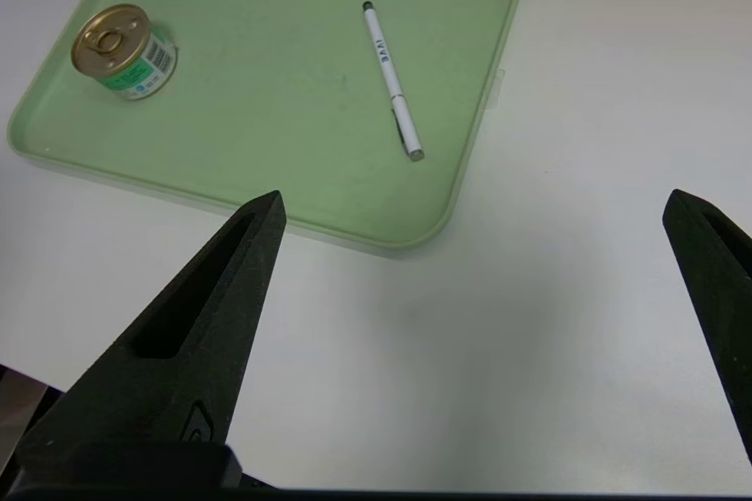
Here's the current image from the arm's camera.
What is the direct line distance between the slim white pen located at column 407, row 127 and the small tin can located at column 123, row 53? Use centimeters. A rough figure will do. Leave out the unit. 22
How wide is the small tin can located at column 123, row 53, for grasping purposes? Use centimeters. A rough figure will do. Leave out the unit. 7
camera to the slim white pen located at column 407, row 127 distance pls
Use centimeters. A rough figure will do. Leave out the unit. 32
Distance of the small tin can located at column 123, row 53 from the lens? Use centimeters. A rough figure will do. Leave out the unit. 36
